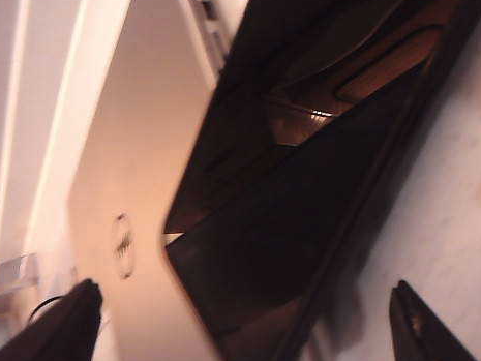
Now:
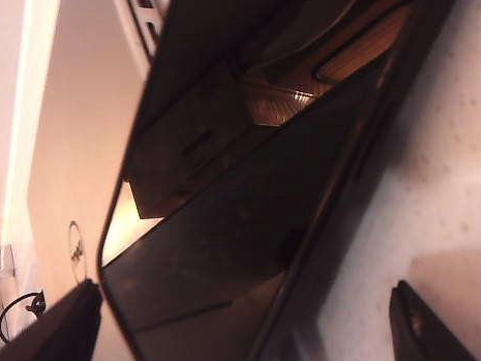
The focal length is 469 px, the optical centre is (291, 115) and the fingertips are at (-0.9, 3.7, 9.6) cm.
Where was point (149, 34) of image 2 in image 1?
[215, 43]
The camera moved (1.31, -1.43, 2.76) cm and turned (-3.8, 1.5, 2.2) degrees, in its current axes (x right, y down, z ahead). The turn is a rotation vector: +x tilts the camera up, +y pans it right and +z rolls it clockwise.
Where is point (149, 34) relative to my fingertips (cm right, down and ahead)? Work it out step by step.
Same point in image 1: (215, 43)
Lens distortion: small
Without the rotation = (215, 43) rotated by (3.8, -1.5, -2.2) degrees = (198, 14)
Shift in x = 198 - 149 = 49 px
Pixels from centre = 198 - 291 = -93 px
Depth = (focal length × move right - pixels from centre × move ahead) / shift = (469 × 1.31 - (-93) × 2.76) / 49 = (614.39 - (-256.68)) / 49 = 871.07 / 49 = 17.8 cm
Right of the camera = (x - centre x) × depth / focal length = (149 - 291) × 17.8 / 469 = -5.4 cm
Down from the camera = (y - centre y) × depth / focal length = (34 - 115) × 17.8 / 469 = -3.1 cm
From the fingertips = (right, down, depth) - fingertips = (-5.4, -3.1, 17.8) - (-0.9, 3.7, 9.6) = (-4.5, -6.8, 8.2) cm
Between the fingers? no
